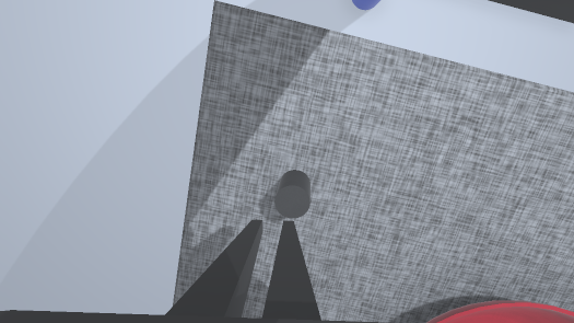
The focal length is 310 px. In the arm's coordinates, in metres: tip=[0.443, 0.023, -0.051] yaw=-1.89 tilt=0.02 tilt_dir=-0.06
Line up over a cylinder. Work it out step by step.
Cylinder: pixel (293, 194)
Where the gripper would land: (279, 200)
Error right in the image ≈ 0.008 m
Error up in the image ≈ 0.004 m
Image right, in the arm's axes = (cos(yaw), sin(yaw)) = (cos(-1.89), sin(-1.89)) = (-0.314, -0.949)
Image up, in the arm's axes = (-sin(yaw), cos(yaw)) = (0.949, -0.314)
Move = error right × image right + error up × image up = 0.008 × (-0.314, -0.949) + 0.004 × (0.949, -0.314) = (0.001, -0.009) m
Target = tip + move = (0.443, 0.023) + (0.001, -0.009) = (0.444, 0.014) m
Length of the move = √(0.001² + (-0.009)²) = 0.009 m
Lined up already (within 0.02 m)? 0.009 < 0.02, so yes
